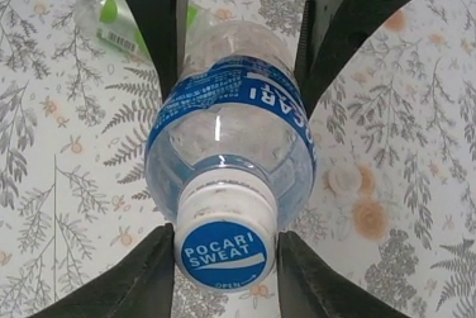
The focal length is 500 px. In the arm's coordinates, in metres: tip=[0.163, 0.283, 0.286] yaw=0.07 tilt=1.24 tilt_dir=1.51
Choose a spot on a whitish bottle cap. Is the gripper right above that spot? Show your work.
Whitish bottle cap: at (223, 237)
Going straight down, the gripper lands at: (225, 241)
Gap right in the image: about -0.005 m
Gap up in the image: about -0.002 m
Image right, in the arm's axes = (cos(yaw), sin(yaw)) = (cos(0.07), sin(0.07)) = (0.998, 0.070)
Image up, in the arm's axes = (-sin(yaw), cos(yaw)) = (-0.070, 0.998)
Move = gap right * image right + gap up * image up = -0.005 * (0.998, 0.070) + (-0.002) * (-0.070, 0.998) = (-0.005, -0.002) m
Target = tip + move = (0.163, 0.283) + (-0.005, -0.002) = (0.158, 0.281) m
Length of the move = sqrt((-0.005)^2 + (-0.002)^2) = 0.005 m
Lined up (within 0.02 m)? 0.005 < 0.02, so yes
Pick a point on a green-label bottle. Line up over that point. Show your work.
Green-label bottle: at (110, 9)
Going straight down, the gripper lands at: (225, 241)
Gap right in the image: about -0.024 m
Gap up in the image: about 0.242 m
Image right, in the arm's axes = (cos(yaw), sin(yaw)) = (cos(0.07), sin(0.07)) = (0.998, 0.070)
Image up, in the arm's axes = (-sin(yaw), cos(yaw)) = (-0.070, 0.998)
Move = gap right * image right + gap up * image up = -0.024 * (0.998, 0.070) + 0.242 * (-0.070, 0.998) = (-0.041, 0.240) m
Target = tip + move = (0.163, 0.283) + (-0.041, 0.240) = (0.122, 0.523) m
Length of the move = sqrt((-0.041)^2 + 0.240^2) = 0.243 m
Lined up to begin with (within 0.02 m)? 0.243 >= 0.02, so no
